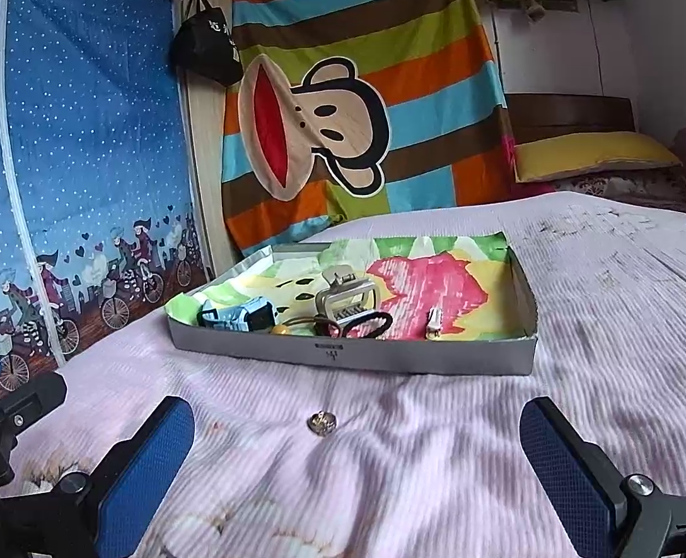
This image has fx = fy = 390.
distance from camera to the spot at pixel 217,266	159.2 cm.
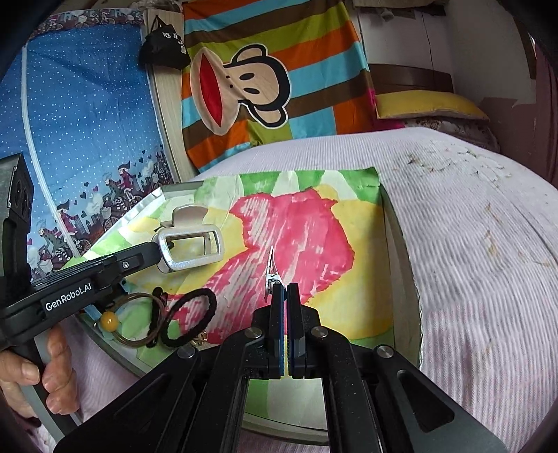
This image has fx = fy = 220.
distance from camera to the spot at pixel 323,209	22.9 cm.
